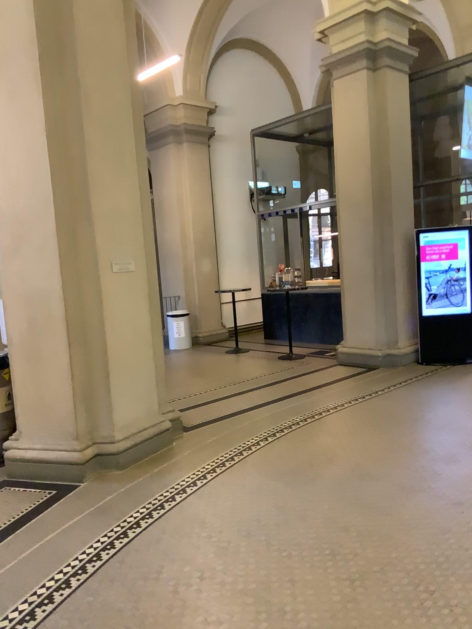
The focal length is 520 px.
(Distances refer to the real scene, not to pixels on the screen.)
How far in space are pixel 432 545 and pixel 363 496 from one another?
63 cm

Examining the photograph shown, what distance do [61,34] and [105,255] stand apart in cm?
163

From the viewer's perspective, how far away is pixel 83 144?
396 centimetres

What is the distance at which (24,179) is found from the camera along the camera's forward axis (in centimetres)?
392

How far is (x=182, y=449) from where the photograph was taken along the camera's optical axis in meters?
4.39

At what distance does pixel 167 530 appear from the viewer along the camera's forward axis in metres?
3.06

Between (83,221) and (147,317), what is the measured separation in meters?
0.98

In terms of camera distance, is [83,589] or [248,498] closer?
[83,589]

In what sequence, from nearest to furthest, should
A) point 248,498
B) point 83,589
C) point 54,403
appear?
1. point 83,589
2. point 248,498
3. point 54,403

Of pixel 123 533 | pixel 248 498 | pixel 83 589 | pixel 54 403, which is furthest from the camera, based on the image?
pixel 54 403

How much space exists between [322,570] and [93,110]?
11.5 ft

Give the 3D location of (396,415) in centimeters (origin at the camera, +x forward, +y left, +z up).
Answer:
(484, -149, -100)

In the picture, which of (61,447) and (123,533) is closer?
(123,533)

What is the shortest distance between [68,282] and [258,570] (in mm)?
2415

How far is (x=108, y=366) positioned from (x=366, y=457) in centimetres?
211

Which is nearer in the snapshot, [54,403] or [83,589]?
[83,589]

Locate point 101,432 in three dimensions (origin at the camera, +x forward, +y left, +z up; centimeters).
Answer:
(414, 106, -99)

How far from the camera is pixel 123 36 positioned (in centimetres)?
428

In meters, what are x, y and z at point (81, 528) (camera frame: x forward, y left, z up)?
(3.16, 0.93, -1.34)

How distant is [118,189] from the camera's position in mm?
4223

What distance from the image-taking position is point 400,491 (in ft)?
11.0

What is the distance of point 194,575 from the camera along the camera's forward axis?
2.62 metres

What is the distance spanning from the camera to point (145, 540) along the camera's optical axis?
2.97m
